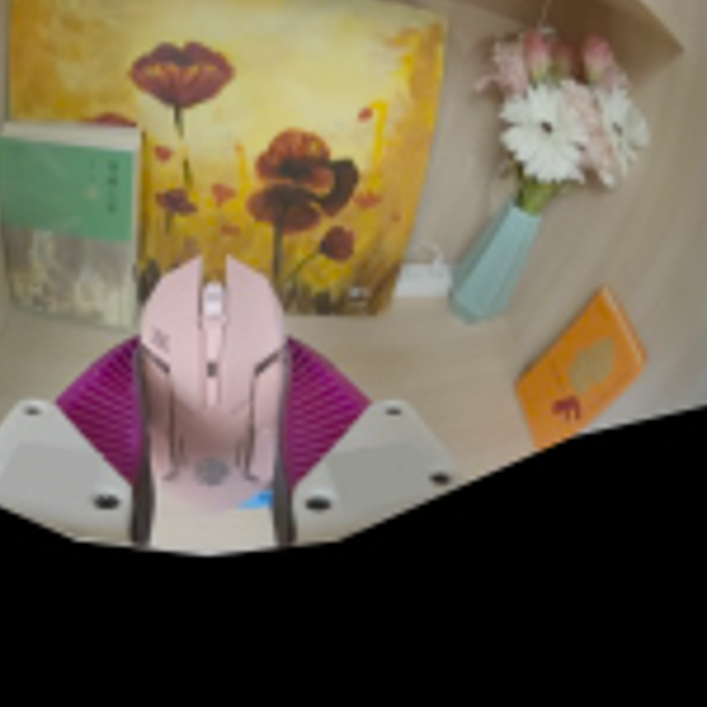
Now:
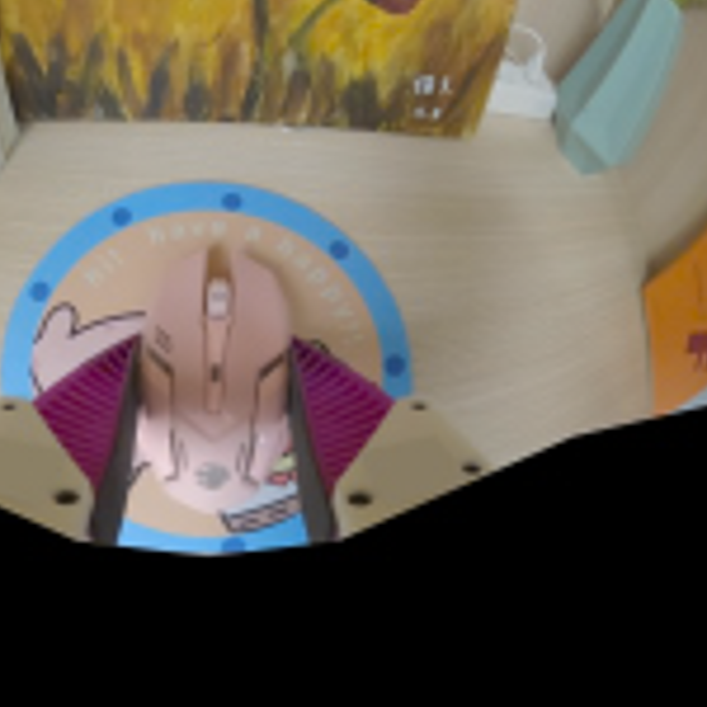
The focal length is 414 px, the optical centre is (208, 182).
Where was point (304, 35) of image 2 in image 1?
[295, 274]
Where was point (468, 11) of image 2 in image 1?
[378, 256]
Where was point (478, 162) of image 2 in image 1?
[389, 327]
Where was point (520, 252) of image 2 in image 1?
[410, 371]
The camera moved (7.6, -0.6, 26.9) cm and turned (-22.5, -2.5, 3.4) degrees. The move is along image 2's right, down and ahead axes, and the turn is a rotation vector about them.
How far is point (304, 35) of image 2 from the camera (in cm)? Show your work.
Match in image 1: (295, 274)
Lens distortion: too large to triangulate
Estimated depth ~ 22.4 cm
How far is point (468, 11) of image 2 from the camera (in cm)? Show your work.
Match in image 1: (378, 256)
Lens distortion: too large to triangulate
Estimated depth ~ 19.7 cm
